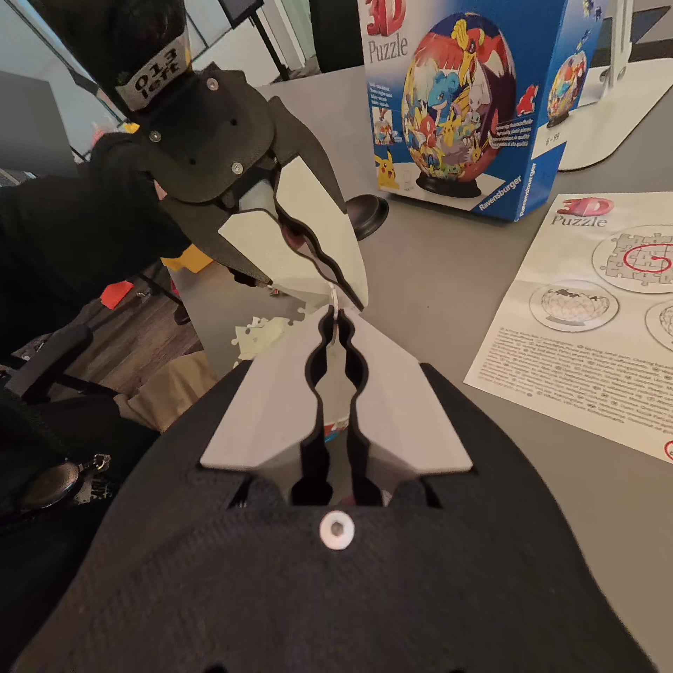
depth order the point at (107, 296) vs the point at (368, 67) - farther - The point at (107, 296)
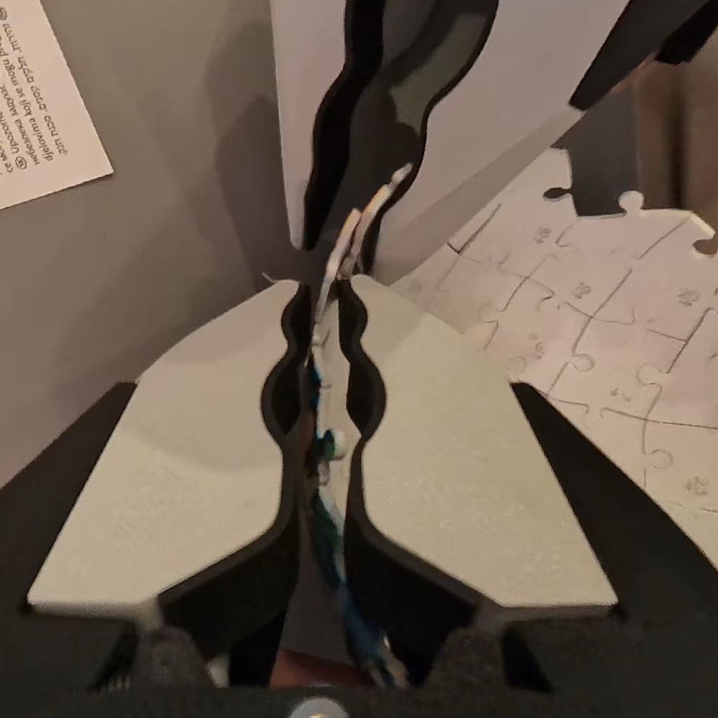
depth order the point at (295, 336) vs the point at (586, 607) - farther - The point at (295, 336)
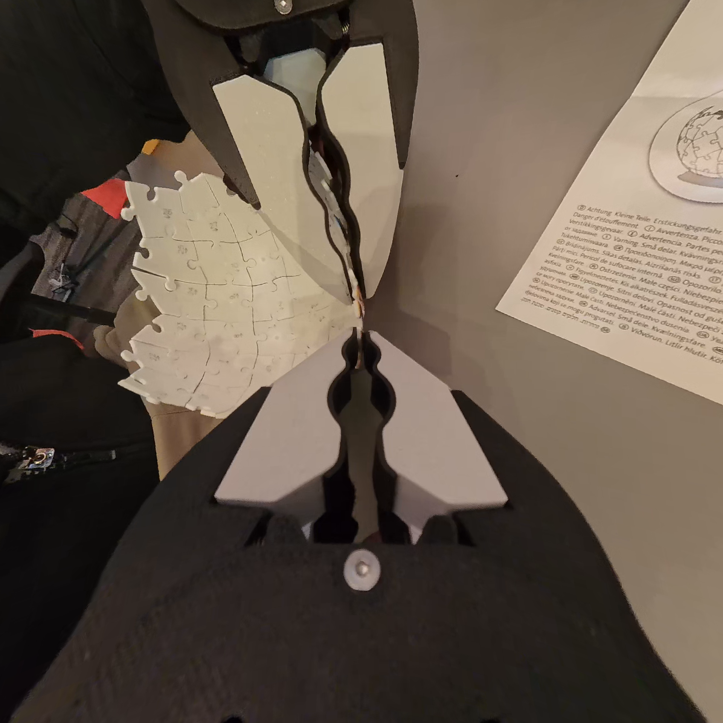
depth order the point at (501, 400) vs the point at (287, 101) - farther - The point at (501, 400)
